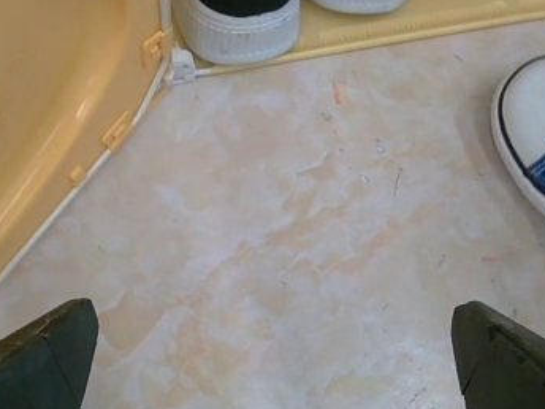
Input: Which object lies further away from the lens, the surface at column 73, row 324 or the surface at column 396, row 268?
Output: the surface at column 396, row 268
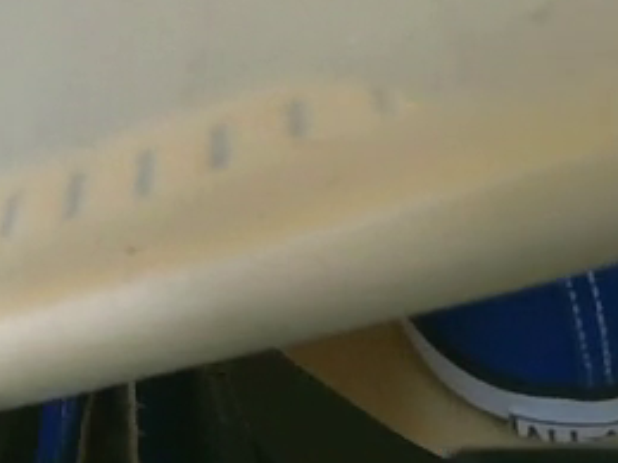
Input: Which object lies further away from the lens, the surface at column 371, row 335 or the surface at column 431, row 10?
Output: the surface at column 371, row 335
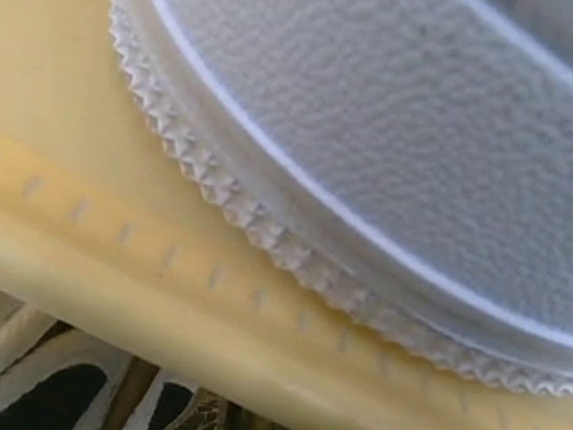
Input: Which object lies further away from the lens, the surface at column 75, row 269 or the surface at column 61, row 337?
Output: the surface at column 61, row 337
